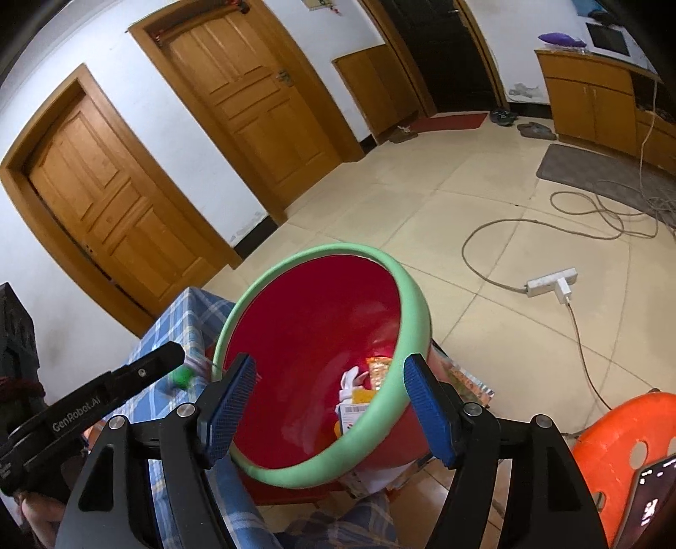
Q1. what is distance of pixel (341, 444) to the camera
Answer in a sentence.
A1. Seen from the camera, pixel (341, 444) lies at a depth of 0.13 m.

Q2. Does pixel (459, 307) appear deeper in the image than pixel (325, 79)?
A2. No.

Q3. Checking: how far is pixel (459, 307) from pixel (364, 127)? Answer in a sentence.
A3. Measured in 3D, the distance from pixel (459, 307) to pixel (364, 127) is 1.87 m.

